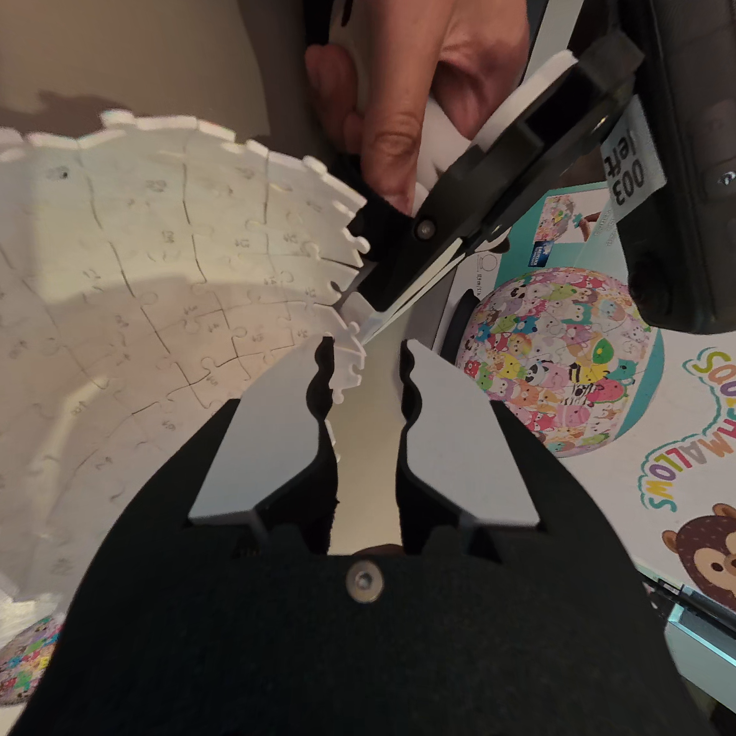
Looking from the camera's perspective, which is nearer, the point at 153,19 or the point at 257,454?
the point at 257,454

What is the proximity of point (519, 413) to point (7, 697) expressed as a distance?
0.288 metres

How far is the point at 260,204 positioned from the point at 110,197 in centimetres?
3.6

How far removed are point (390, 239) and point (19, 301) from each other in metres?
0.106

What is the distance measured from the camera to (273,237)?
0.340 ft

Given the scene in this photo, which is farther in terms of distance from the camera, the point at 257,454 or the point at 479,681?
the point at 257,454

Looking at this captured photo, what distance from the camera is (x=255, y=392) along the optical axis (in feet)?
0.310

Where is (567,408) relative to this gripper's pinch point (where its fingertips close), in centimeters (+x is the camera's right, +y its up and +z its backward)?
(11.6, -3.4, -3.6)

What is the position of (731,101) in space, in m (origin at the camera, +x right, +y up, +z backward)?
(0.102, 0.075, -0.086)

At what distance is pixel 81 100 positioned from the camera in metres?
0.105

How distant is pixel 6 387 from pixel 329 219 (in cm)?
10.0

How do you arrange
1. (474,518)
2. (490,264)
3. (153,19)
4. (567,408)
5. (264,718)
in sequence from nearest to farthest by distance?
1. (264,718)
2. (474,518)
3. (153,19)
4. (567,408)
5. (490,264)

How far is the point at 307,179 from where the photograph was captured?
0.089 metres

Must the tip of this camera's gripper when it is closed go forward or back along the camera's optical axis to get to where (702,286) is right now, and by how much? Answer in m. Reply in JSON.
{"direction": "back", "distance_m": 0.046}

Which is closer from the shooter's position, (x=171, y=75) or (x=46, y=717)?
(x=46, y=717)

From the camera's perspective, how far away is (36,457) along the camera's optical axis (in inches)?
3.64

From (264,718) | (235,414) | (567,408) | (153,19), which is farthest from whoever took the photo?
(567,408)

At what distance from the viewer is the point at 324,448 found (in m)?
0.076

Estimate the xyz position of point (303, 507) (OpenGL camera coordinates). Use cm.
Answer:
(-1.4, -3.1, -6.9)

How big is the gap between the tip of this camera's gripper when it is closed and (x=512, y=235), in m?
0.152

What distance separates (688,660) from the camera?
3412 millimetres

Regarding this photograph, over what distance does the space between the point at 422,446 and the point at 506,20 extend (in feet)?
0.470

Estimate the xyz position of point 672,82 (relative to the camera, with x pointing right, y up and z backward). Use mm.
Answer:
(87, 82, -89)

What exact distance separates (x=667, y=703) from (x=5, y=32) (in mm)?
214

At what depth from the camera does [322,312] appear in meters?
0.132

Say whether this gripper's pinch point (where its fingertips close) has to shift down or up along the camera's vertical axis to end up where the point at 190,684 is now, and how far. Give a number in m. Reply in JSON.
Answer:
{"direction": "down", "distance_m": 0.050}

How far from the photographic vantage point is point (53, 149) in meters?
0.062
